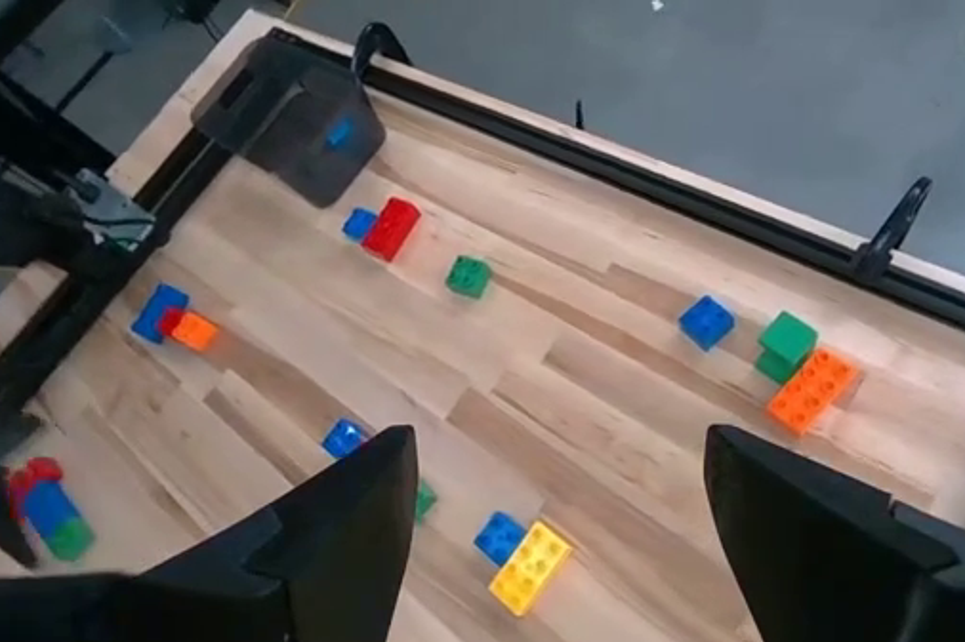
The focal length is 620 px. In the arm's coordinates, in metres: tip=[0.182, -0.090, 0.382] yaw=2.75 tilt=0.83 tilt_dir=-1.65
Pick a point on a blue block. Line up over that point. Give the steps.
Blue block: pixel (708, 322)
Where the gripper would land: (696, 580)
Offset right in the image ≈ 0.034 m
Offset up in the image ≈ 0.194 m
Image right, in the arm's axes = (cos(yaw), sin(yaw)) = (cos(2.75), sin(2.75)) = (-0.924, 0.382)
Image up, in the arm's axes = (-sin(yaw), cos(yaw)) = (-0.382, -0.924)
Move = offset right · image right + offset up · image up = 0.034 · (-0.924, 0.382) + 0.194 · (-0.382, -0.924) = (-0.106, -0.166) m
New position = tip + move = (0.182, -0.090) + (-0.106, -0.166) = (0.076, -0.256) m
Distance to move = √((-0.106)² + (-0.166)²) = 0.197 m
Lined up before the move (within 0.02 m)? 0.197 ≥ 0.02, so no
